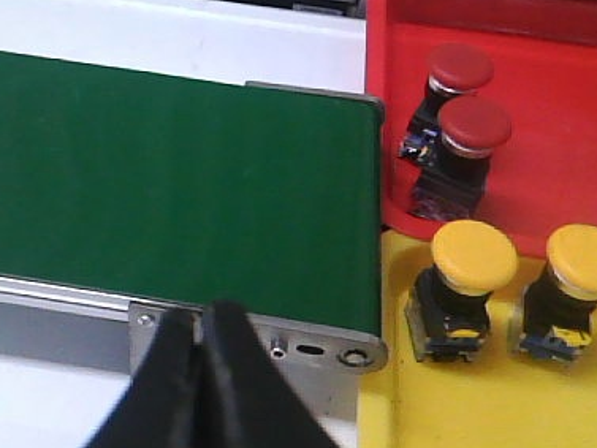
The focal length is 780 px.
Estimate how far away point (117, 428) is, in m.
0.080
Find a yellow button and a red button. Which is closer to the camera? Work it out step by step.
Yellow button: at (472, 252), depth ≈ 36.0 cm
Red button: at (458, 65), depth ≈ 45.2 cm
Comparison: 36.0 < 45.2
Closer to the camera: yellow button
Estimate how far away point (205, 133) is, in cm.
41.6
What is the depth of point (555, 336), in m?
0.381
